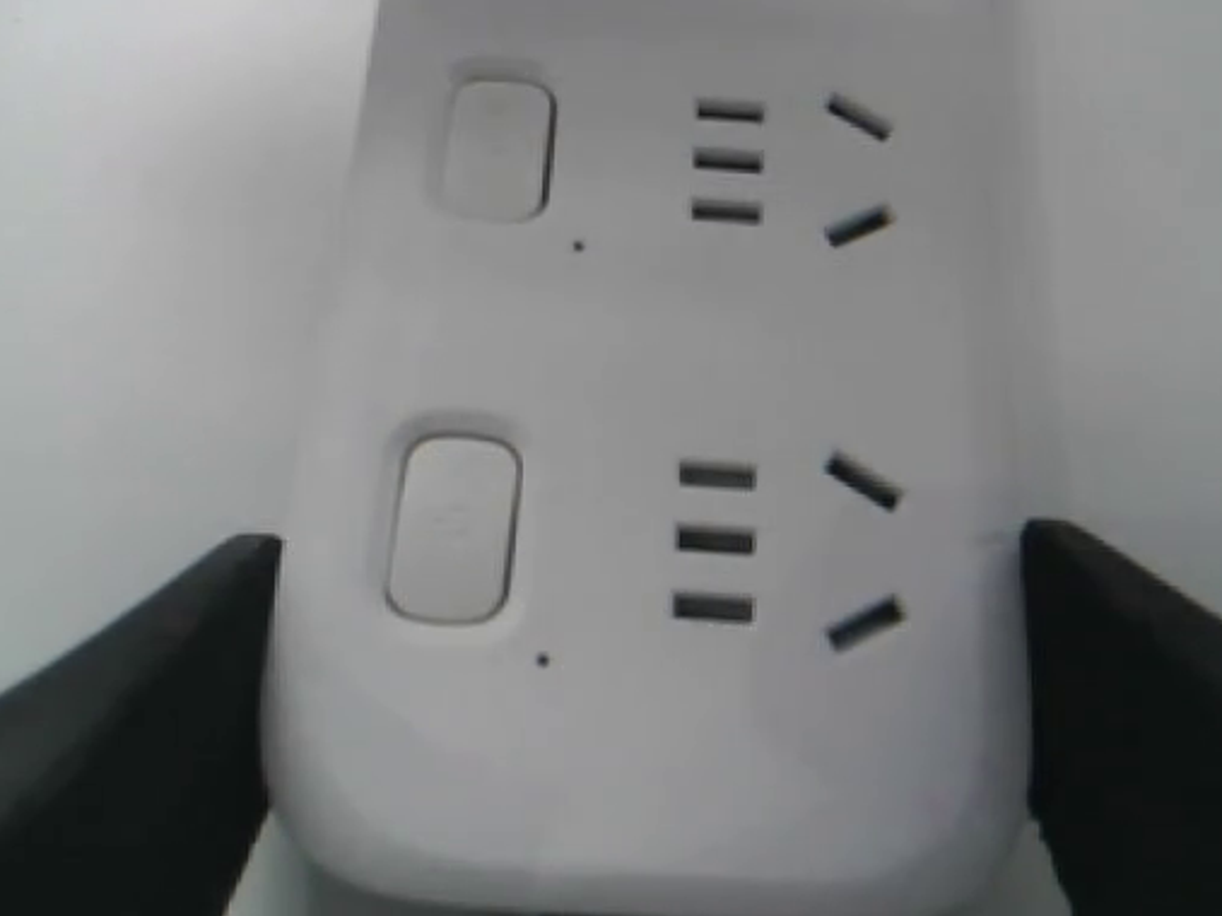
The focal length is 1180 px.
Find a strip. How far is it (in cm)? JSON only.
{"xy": [642, 738], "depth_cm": 9.9}
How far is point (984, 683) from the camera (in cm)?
10.4
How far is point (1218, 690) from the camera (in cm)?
8.5
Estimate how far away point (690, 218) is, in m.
0.118
